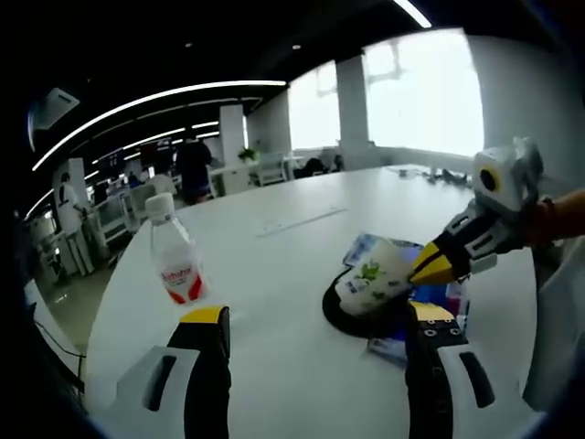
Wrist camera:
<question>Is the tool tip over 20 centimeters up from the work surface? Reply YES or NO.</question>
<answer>NO</answer>
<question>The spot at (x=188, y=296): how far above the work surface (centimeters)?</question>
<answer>7.5 centimeters</answer>
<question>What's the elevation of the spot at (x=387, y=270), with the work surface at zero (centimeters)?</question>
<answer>7.6 centimeters</answer>
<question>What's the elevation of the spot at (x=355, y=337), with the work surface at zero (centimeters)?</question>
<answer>0.0 centimeters</answer>
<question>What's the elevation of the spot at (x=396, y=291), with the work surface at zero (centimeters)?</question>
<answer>5.5 centimeters</answer>
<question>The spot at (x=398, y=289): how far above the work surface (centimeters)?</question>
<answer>5.8 centimeters</answer>
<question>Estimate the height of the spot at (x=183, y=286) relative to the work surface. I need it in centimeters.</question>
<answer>8.7 centimeters</answer>
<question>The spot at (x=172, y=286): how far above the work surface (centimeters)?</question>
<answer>9.1 centimeters</answer>
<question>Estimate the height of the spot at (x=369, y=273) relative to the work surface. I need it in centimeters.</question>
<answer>7.0 centimeters</answer>
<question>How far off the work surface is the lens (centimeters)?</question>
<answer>20.1 centimeters</answer>
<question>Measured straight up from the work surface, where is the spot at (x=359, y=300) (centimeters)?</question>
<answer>4.5 centimeters</answer>
